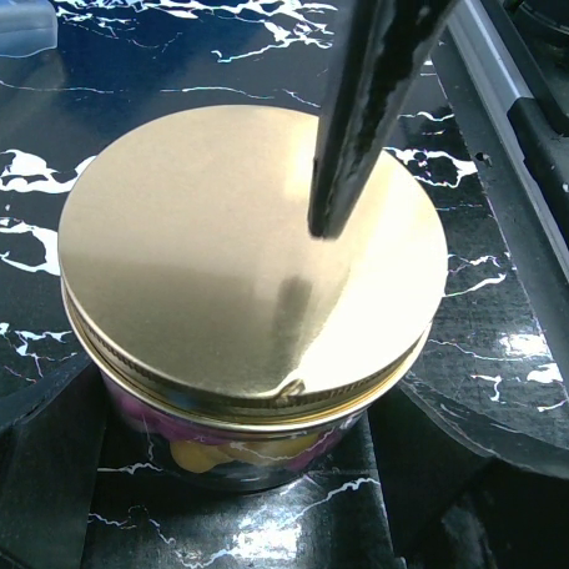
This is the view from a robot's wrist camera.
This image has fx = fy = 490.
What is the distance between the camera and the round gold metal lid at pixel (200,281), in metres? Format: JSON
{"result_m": 0.093}

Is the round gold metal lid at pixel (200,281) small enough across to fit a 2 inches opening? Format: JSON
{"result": false}

